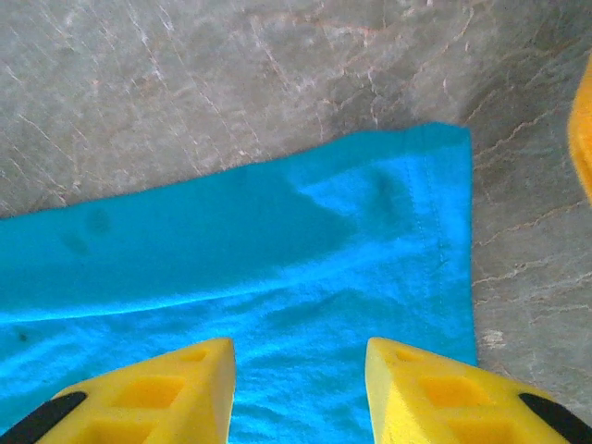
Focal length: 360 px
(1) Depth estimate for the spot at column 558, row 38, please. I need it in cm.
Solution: 12.2 cm
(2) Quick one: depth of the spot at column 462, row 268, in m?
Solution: 0.149 m
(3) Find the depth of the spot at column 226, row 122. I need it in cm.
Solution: 15.2 cm
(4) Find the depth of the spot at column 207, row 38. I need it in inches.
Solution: 5.6 in
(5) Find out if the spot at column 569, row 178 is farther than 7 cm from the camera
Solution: yes
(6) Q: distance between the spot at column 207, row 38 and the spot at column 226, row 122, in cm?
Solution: 3.3 cm
